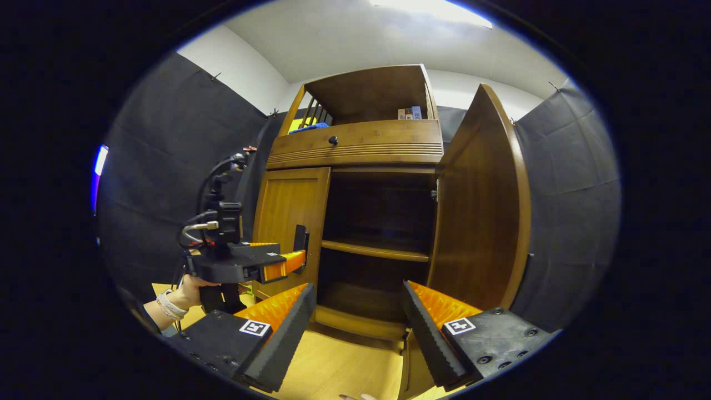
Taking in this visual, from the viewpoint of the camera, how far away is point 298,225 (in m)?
0.431

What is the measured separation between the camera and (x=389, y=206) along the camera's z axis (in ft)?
2.313

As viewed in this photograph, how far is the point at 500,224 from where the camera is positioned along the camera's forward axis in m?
0.102

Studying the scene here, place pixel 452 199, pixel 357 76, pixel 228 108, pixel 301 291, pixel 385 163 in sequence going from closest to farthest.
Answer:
pixel 301 291 → pixel 452 199 → pixel 385 163 → pixel 357 76 → pixel 228 108

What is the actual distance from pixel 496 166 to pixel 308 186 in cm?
44.4

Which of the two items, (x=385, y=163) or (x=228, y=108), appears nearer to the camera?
(x=385, y=163)

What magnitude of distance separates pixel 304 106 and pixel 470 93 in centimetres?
149.6

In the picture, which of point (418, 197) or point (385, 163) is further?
point (418, 197)

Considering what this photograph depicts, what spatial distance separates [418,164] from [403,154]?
44 mm

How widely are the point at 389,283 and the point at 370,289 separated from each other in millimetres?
88

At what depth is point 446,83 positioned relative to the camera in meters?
1.140

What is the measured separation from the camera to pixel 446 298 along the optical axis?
9.9cm

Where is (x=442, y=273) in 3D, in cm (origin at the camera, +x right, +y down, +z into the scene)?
(13.6, 12.4, 23.8)

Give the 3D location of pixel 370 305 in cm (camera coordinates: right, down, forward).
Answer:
(5.0, 42.4, 56.1)

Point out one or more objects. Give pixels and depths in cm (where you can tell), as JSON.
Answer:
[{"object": "round knob", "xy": [333, 140], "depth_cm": 45.0}, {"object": "pale wood floor", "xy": [344, 367]}]

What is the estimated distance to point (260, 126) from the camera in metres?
1.129

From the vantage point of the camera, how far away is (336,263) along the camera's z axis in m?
0.753

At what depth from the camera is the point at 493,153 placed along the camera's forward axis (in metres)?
0.112
